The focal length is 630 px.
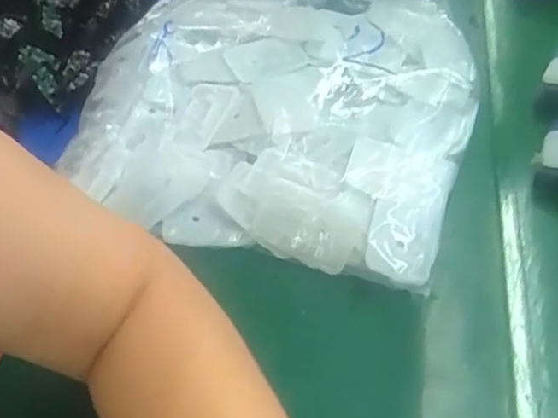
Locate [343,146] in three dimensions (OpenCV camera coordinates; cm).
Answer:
(4.5, -4.4, 43.7)

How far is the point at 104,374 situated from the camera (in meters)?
0.27

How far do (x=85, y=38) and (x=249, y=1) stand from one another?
379 mm

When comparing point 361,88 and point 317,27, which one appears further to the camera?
point 317,27

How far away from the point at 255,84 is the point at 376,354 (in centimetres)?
24.2

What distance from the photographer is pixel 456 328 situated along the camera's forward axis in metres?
0.39

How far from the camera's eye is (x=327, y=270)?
400 mm

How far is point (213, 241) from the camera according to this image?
0.42m

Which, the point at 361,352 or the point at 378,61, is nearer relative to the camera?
the point at 361,352

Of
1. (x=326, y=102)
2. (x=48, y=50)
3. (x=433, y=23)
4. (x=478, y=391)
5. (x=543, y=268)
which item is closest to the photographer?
(x=478, y=391)

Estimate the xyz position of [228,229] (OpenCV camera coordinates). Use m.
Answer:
(-0.034, 0.014, 0.416)

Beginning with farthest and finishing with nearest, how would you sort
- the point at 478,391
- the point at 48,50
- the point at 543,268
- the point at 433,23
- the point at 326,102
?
the point at 48,50 > the point at 433,23 > the point at 326,102 > the point at 543,268 > the point at 478,391

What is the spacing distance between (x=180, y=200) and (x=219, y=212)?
2.9 cm

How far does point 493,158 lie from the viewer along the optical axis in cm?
49.4

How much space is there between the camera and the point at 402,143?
42.5 cm

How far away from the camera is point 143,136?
463 mm

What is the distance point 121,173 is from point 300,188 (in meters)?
0.13

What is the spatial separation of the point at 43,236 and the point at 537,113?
0.41 m

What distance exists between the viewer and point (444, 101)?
1.520 feet

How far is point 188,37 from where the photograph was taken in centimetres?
51.5

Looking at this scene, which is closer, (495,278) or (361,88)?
(495,278)

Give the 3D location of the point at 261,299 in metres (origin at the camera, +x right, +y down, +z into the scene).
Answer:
(-0.011, 0.057, 0.390)

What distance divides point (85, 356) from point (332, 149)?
23.0 cm
